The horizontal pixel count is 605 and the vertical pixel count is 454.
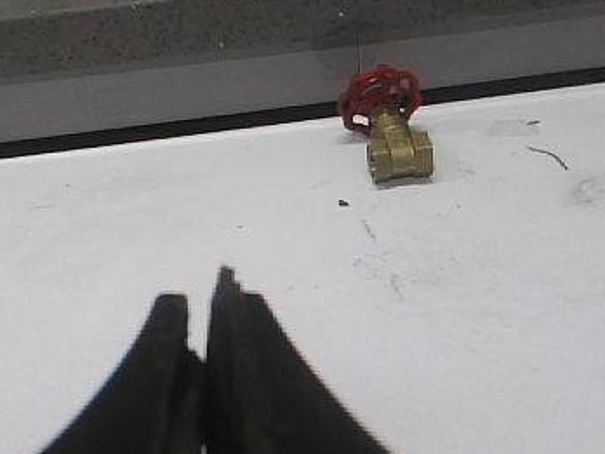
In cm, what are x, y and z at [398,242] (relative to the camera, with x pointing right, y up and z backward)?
(4.9, -0.8, -45.0)

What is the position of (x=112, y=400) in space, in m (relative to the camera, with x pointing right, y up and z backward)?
(-0.020, -0.018, -0.091)

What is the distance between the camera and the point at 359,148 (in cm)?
53.8

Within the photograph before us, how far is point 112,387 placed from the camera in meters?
0.094

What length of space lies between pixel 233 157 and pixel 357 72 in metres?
0.105

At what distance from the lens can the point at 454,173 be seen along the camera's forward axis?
505 mm

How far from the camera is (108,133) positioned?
0.574 m

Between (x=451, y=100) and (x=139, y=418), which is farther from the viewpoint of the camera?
(x=451, y=100)

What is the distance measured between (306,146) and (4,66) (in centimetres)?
20.3

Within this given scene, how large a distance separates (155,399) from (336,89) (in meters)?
0.504

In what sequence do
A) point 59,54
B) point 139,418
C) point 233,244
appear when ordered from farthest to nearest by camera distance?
point 59,54 > point 233,244 > point 139,418

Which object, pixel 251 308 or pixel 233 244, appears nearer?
pixel 251 308

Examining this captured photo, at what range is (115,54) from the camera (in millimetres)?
537

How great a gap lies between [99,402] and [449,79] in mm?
523

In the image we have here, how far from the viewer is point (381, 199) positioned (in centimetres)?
48.6

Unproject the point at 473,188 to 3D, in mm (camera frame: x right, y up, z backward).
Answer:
(95, 22, -489)

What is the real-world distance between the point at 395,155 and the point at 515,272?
0.333 feet

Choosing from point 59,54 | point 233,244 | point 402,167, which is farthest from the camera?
point 59,54

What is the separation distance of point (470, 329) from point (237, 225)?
14.4cm

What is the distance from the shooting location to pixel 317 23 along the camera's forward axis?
543 mm

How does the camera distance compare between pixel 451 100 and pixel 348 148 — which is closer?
pixel 348 148

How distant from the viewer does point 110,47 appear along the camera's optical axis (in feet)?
1.752

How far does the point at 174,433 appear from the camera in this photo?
88 millimetres
